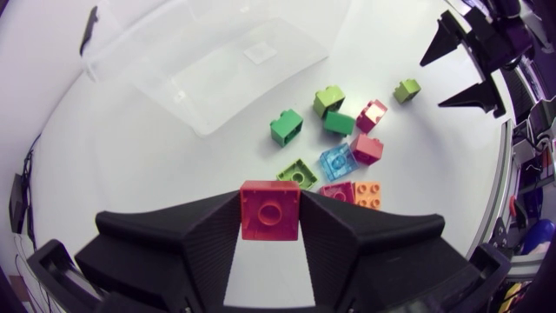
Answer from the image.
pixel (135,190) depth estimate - 220 millimeters
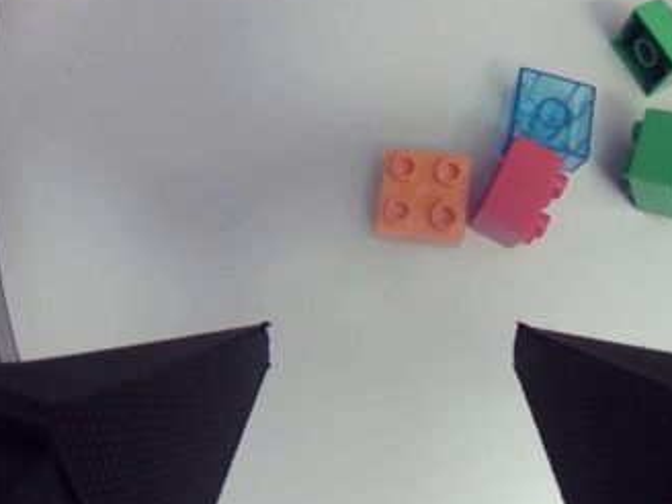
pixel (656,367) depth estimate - 57 millimeters
